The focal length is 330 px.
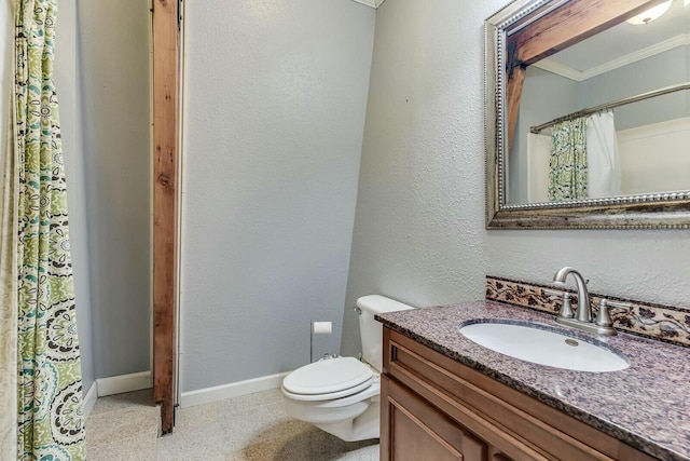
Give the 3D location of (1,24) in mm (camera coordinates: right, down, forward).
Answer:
(-950, -569, 900)

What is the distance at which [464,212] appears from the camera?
1473 mm

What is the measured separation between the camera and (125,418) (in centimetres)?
170

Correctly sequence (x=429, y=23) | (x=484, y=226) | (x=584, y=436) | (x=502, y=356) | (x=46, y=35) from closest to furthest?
(x=584, y=436) → (x=502, y=356) → (x=46, y=35) → (x=484, y=226) → (x=429, y=23)

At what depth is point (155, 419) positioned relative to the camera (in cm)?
170

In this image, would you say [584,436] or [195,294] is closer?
[584,436]

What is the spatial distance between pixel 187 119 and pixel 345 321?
5.45ft

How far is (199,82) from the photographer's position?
69.3 inches

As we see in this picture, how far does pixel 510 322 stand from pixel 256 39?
1890mm

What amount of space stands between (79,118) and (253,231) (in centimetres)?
107

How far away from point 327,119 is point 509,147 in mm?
1186

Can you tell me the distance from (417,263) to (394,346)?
0.74m

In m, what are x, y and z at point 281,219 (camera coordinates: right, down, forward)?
(-0.41, -0.07, 2.12)

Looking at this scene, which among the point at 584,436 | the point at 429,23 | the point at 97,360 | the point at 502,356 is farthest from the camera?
the point at 97,360

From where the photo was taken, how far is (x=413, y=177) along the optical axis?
1767 mm

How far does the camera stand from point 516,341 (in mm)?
1080

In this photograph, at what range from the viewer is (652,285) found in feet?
2.97

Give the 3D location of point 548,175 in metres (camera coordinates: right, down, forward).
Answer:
(0.74, -0.20, 1.18)

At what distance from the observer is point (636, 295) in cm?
93

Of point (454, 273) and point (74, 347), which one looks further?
point (454, 273)

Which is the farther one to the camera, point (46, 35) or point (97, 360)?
point (97, 360)

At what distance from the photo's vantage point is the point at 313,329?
204 centimetres

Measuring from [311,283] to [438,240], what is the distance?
1025 millimetres
